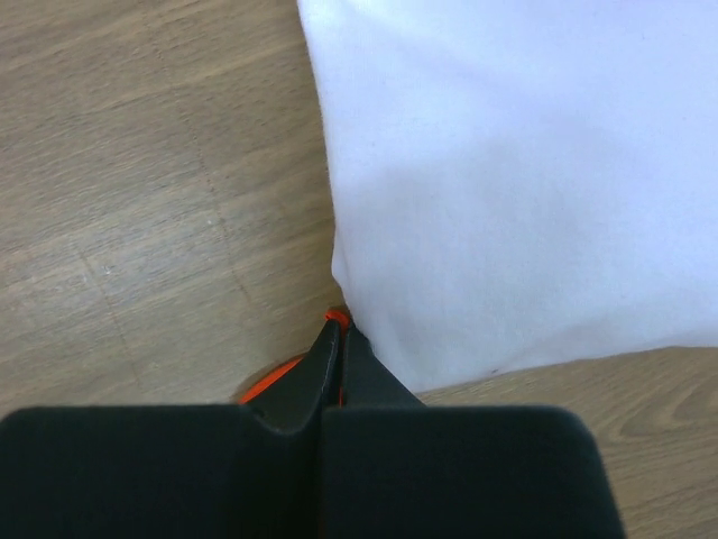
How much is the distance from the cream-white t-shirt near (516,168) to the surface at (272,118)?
7.8 centimeters
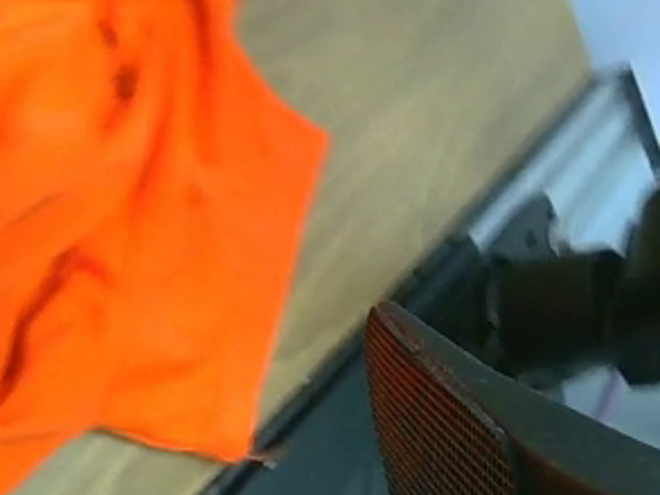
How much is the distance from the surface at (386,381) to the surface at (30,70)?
11.7 centimeters
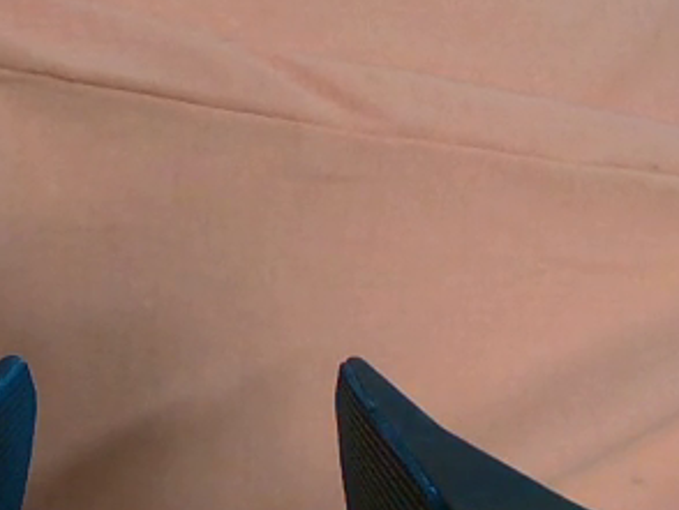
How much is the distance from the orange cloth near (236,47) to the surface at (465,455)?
11.4 centimeters
